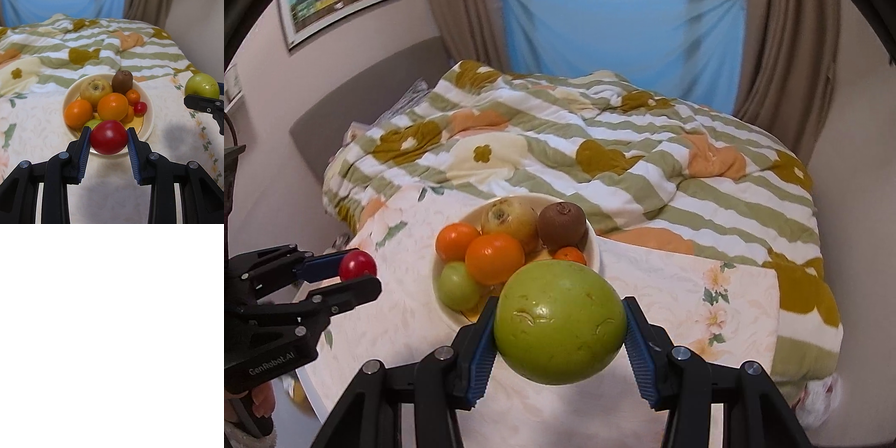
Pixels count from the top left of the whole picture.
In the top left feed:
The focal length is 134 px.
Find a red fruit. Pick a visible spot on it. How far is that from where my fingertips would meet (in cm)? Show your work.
Where the fingertips would meet: pixel (109, 131), depth ~ 13.1 cm
Red fruit: pixel (109, 137), depth ~ 10.3 cm
Forward = object depth - fingertip depth = 10.3 - 13.1 = -2.8 cm
Right of the fingertips ~ 0.0 cm
Down from the fingertips ~ -0.2 cm
Total distance = sqrt(forward**2 + right**2 + down**2) = sqrt((-2.8)**2 + 0.0**2 + (-0.2)**2) = 2.8 cm
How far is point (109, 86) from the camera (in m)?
0.28
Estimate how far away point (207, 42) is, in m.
0.72
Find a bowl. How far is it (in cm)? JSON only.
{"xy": [148, 102], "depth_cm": 29.7}
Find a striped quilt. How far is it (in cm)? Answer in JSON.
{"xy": [58, 50], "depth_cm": 68.7}
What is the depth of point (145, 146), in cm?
8.6
